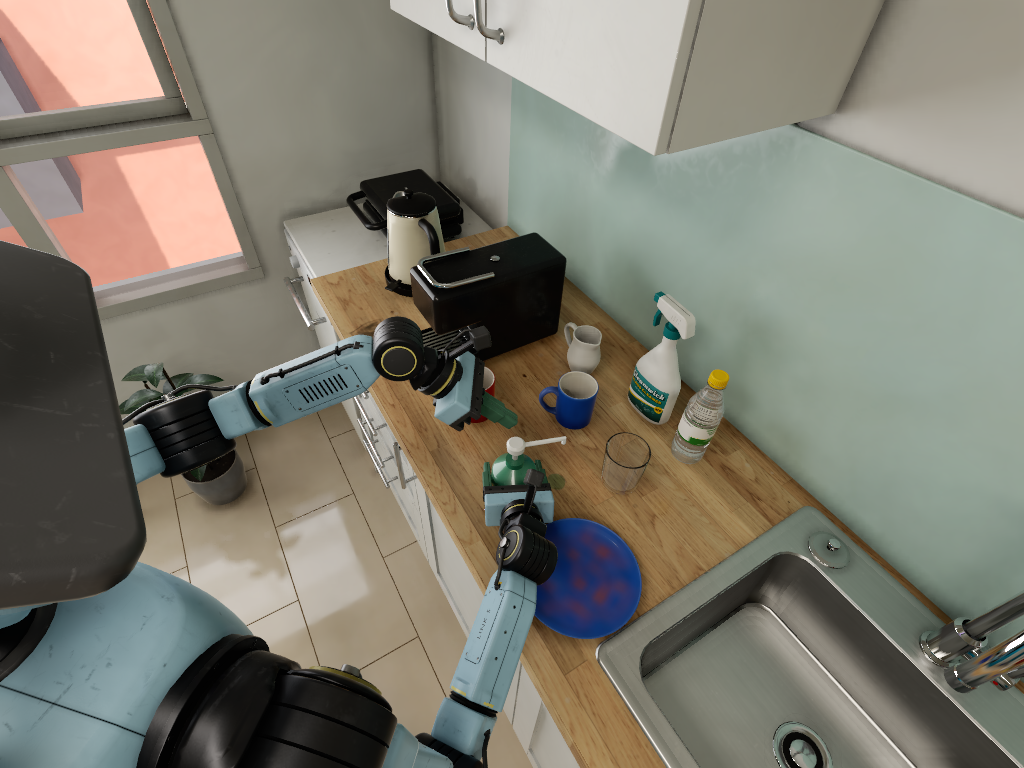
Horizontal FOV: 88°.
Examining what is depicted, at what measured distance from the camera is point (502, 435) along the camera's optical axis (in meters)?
1.067

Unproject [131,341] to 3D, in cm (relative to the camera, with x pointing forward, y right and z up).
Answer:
(177.2, -127.7, 14.3)

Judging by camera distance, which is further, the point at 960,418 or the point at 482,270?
the point at 482,270

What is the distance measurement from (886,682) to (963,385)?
0.493 m

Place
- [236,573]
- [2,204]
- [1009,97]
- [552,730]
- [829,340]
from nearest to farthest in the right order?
1. [1009,97]
2. [829,340]
3. [552,730]
4. [2,204]
5. [236,573]

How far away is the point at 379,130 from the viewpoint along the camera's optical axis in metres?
1.756

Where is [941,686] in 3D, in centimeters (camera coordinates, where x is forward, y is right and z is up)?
(76.8, 62.5, -44.0)

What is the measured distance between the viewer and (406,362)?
2.268ft

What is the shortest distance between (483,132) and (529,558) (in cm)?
131.4

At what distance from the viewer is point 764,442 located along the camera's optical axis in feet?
3.428

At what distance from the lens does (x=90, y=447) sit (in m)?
0.260

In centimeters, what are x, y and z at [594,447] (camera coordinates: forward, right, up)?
(105.4, 16.5, -12.7)

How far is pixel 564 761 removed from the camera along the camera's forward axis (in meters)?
1.011

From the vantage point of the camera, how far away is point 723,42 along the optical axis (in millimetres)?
551

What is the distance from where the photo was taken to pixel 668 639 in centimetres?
84.8

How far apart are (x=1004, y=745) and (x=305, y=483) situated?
1968 mm

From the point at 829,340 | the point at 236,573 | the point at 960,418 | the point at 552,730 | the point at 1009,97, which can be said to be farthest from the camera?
the point at 236,573

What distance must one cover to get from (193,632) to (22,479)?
20.8 cm

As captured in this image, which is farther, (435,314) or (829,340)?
(435,314)

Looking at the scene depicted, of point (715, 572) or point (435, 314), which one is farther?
point (435, 314)

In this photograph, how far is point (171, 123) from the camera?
1449 millimetres

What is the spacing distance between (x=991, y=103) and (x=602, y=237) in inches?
29.23

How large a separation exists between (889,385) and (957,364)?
97 millimetres
